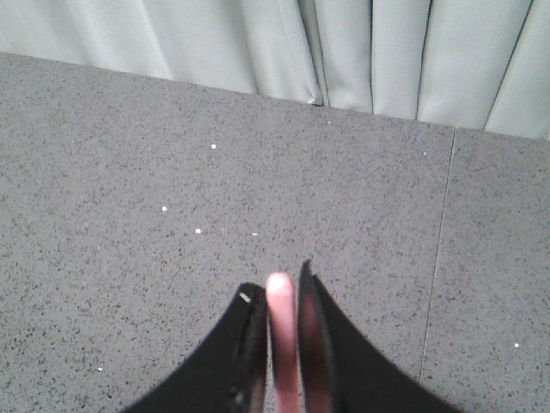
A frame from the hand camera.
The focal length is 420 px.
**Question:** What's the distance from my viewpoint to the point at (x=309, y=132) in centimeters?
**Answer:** 47.3

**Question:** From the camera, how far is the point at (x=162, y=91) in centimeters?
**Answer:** 54.5

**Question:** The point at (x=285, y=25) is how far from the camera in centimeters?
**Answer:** 44.0

